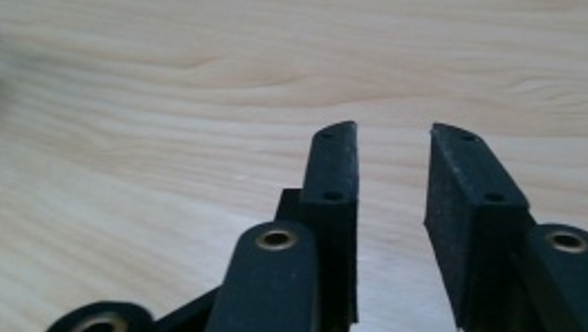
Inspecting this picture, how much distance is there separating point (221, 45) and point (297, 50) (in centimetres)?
4.2

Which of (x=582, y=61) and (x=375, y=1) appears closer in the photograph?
(x=582, y=61)

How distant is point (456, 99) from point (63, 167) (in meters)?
0.167

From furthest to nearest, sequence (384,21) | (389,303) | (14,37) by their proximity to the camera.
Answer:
(14,37) → (384,21) → (389,303)

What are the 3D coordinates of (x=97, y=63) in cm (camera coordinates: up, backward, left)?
(5.4, -26.4, 10.2)

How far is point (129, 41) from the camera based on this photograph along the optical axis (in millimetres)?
276

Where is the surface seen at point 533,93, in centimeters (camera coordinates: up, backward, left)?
(3.2, -19.9, -10.4)

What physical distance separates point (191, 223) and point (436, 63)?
0.432 feet

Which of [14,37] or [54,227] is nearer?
[54,227]

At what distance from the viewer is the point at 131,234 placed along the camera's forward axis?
17.9cm

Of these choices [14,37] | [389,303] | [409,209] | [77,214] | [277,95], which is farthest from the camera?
[14,37]

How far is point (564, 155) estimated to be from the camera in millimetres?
172

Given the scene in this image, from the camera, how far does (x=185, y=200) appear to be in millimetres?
186

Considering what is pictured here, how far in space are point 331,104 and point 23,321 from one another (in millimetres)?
135

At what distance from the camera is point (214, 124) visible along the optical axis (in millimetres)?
215

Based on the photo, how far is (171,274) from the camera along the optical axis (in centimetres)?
16.4

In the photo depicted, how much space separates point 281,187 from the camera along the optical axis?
18.3 cm

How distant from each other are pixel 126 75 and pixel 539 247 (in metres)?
0.229

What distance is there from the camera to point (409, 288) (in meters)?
0.146

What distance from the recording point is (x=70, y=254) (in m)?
0.177

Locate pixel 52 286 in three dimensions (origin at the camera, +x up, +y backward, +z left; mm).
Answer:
(-39, -169, 78)

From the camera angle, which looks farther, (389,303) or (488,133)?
(488,133)

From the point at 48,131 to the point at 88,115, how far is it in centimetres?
1.8
